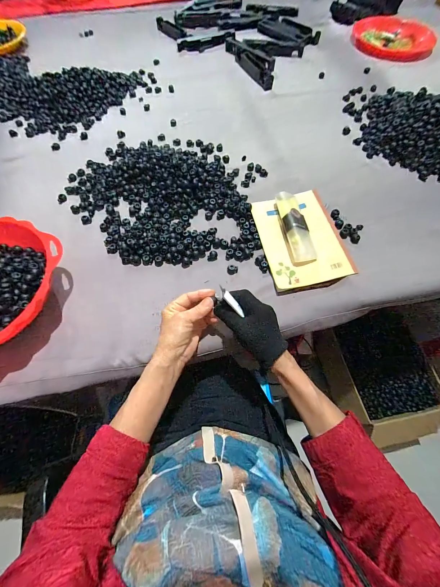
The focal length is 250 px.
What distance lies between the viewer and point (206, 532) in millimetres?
240

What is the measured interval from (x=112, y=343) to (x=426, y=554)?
443 mm

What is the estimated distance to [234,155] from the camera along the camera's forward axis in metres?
0.62

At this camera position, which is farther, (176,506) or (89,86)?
(89,86)

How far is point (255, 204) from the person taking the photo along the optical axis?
1.693 ft

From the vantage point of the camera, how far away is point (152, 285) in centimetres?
45.3

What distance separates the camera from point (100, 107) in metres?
0.69

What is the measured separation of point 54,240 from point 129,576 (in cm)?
43.0

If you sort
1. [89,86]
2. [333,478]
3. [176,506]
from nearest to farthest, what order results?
[176,506] < [333,478] < [89,86]

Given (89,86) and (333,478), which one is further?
(89,86)

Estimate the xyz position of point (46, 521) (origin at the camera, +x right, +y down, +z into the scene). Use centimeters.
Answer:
(-17.4, 22.9, 24.8)

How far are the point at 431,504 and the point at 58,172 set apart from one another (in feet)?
6.11

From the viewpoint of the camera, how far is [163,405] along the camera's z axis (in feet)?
1.07

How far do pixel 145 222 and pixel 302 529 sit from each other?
0.52 metres

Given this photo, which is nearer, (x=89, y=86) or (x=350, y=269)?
(x=350, y=269)

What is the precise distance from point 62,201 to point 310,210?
1.742 ft

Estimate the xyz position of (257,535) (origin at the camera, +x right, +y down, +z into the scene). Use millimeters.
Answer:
(36, 230, 235)

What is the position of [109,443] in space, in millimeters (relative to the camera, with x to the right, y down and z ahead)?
(-129, 175, 288)

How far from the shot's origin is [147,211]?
51.8 cm

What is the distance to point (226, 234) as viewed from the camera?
497 millimetres

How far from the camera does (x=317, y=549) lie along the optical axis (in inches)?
9.08

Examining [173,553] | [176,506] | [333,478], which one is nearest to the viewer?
[173,553]

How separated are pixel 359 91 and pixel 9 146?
3.185 ft
